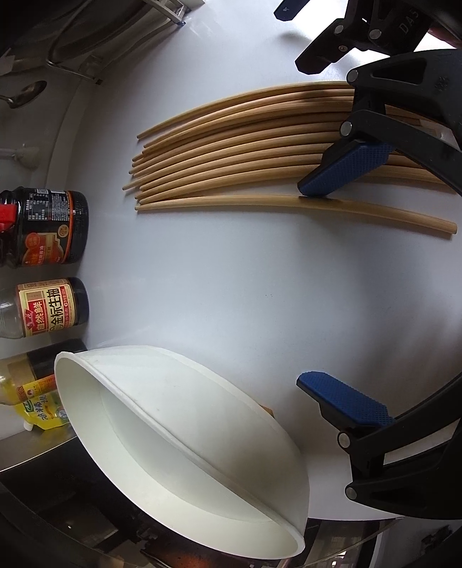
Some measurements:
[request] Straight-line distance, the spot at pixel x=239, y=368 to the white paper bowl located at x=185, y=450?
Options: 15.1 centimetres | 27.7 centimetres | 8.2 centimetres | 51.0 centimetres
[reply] 8.2 centimetres
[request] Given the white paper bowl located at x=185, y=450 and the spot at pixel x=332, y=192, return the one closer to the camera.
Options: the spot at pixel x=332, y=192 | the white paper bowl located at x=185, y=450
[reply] the white paper bowl located at x=185, y=450
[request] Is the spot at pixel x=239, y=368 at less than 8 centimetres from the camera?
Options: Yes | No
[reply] No
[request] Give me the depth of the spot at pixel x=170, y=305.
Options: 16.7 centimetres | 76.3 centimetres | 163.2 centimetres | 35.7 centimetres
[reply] 16.7 centimetres
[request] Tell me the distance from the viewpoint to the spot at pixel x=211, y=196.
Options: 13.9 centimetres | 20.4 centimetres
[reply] 13.9 centimetres
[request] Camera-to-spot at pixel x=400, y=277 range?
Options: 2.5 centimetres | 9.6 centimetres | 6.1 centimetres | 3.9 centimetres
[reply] 9.6 centimetres
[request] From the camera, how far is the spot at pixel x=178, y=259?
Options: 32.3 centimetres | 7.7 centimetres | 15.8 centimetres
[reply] 15.8 centimetres
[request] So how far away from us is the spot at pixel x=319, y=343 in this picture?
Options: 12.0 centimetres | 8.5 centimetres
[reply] 12.0 centimetres
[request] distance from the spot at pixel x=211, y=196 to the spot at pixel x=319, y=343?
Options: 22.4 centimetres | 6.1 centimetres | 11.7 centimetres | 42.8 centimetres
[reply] 11.7 centimetres
